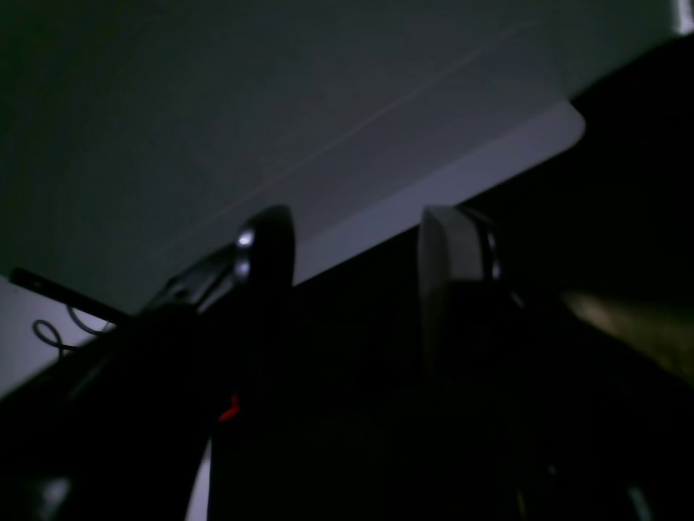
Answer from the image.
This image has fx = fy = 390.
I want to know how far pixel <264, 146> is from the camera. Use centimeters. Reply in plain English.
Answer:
Pixel <264, 146> appears at a camera distance of 40.3 centimeters.
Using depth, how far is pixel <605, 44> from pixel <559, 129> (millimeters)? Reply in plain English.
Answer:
The distance of pixel <605, 44> from pixel <559, 129> is about 82 millimeters.
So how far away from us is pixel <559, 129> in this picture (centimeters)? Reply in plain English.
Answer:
The camera sees pixel <559, 129> at a depth of 37.7 centimeters.
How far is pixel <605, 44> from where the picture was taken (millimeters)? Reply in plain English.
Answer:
In camera coordinates, pixel <605, 44> has a depth of 354 millimeters.
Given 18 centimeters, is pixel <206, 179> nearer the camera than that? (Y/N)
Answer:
N
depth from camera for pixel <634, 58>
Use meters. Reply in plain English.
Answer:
From the lens, pixel <634, 58> is about 0.363 meters away.
